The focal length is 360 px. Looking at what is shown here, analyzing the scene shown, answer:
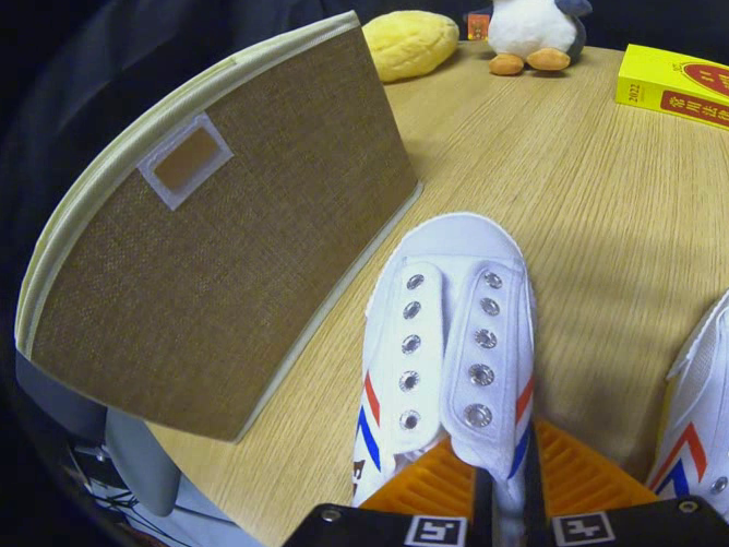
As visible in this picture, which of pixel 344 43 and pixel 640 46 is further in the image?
pixel 640 46

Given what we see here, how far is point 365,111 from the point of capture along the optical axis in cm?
19.9

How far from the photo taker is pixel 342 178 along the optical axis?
21.1 centimetres

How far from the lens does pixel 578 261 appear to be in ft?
0.609

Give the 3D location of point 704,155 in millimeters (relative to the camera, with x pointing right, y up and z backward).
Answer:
(271, 124, -184)

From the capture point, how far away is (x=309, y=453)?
0.614 ft

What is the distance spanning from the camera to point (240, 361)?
19.8 centimetres

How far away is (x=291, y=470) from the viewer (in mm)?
186

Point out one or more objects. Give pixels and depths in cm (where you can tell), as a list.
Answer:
- plush penguin (530,2)
- white canvas shoe (445,341)
- yellow book (718,100): 17.3 cm
- brown fabric storage box (227,242): 17.0 cm
- wooden counter (598,188): 21.1 cm
- yellow cushion (409,43): 37.5 cm

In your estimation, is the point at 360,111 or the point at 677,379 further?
the point at 360,111

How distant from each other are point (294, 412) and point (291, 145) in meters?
0.172

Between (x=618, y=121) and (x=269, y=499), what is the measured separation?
0.449 meters

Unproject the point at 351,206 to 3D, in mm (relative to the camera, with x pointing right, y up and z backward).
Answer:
(-10, 48, -226)

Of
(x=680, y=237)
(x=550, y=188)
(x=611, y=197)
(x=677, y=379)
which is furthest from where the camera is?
(x=550, y=188)

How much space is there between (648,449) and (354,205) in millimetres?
230

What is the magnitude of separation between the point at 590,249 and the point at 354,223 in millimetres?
153

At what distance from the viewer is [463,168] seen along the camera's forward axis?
279 mm

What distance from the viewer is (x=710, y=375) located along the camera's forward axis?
78 mm
